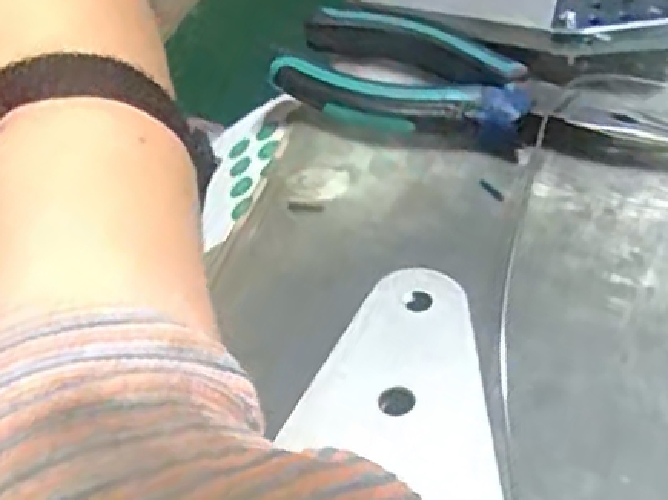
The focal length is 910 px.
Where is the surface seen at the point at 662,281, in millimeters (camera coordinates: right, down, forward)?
(104, 10, 280)

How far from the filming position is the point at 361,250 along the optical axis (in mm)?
299

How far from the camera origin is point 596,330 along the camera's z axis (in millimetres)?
273

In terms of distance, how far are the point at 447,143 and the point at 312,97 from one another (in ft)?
0.171

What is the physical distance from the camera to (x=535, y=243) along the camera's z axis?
11.60 inches

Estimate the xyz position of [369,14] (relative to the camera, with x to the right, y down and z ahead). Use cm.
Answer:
(1.4, -9.2, 35.2)

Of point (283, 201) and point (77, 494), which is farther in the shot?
point (283, 201)

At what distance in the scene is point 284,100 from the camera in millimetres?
356

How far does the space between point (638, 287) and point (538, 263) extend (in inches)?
1.27

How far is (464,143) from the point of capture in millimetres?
322

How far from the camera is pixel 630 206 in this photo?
0.302 metres

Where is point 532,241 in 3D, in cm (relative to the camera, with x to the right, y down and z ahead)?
(6.6, -0.3, 29.5)

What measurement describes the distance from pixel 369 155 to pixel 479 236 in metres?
0.052

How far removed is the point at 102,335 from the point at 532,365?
0.428 ft

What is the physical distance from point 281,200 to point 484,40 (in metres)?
0.102

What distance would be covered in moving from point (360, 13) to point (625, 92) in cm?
10.7

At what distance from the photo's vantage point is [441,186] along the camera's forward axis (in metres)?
0.315

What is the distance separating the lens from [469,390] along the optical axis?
24.4 centimetres

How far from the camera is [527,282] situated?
0.285 m
